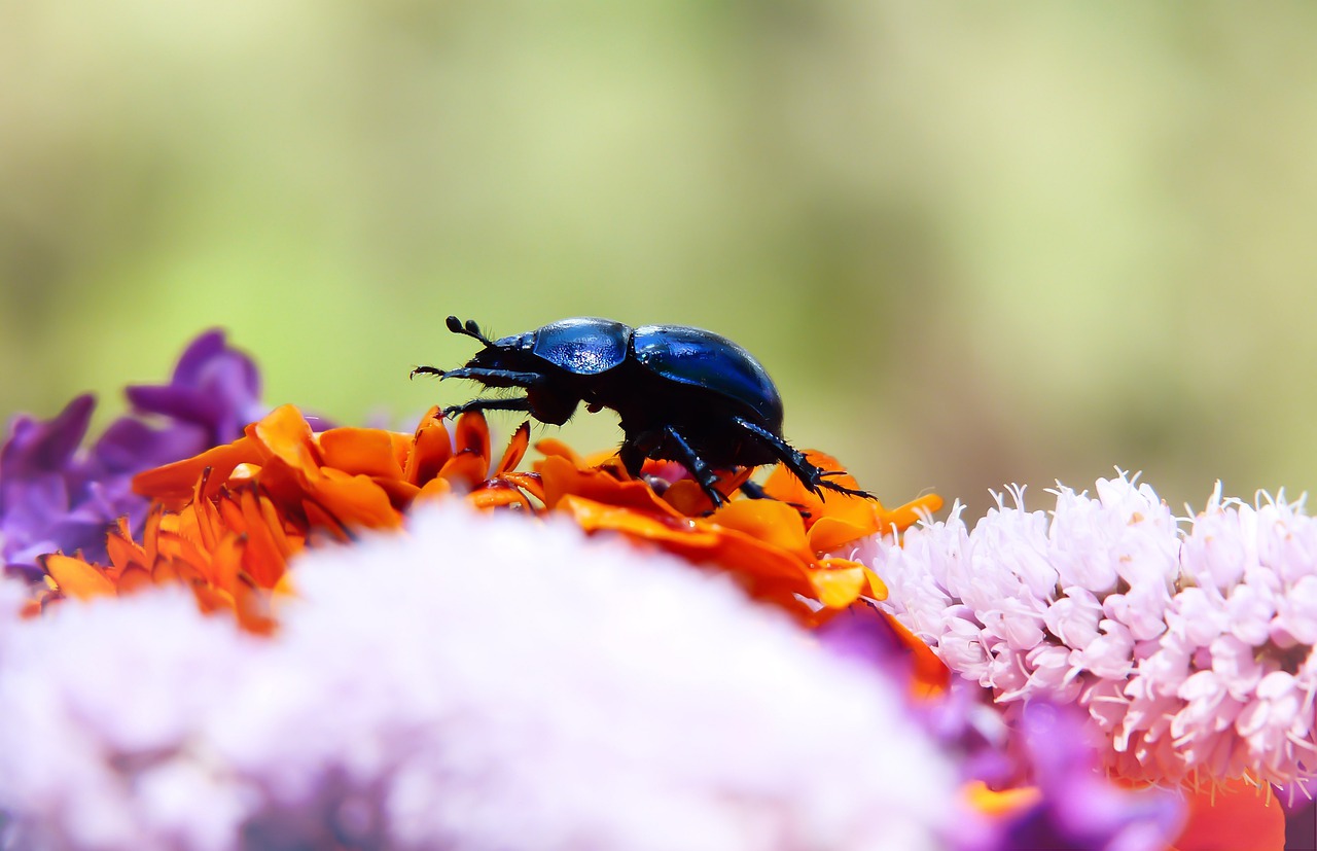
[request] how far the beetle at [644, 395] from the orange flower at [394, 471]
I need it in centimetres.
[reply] 1.8
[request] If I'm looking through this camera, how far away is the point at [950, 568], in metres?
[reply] 0.078
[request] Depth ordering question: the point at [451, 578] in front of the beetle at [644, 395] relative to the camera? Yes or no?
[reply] Yes
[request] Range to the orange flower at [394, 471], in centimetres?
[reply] 7.6
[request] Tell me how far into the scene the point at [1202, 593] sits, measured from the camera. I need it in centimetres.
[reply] 7.1
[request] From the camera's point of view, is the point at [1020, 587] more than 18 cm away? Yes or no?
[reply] No
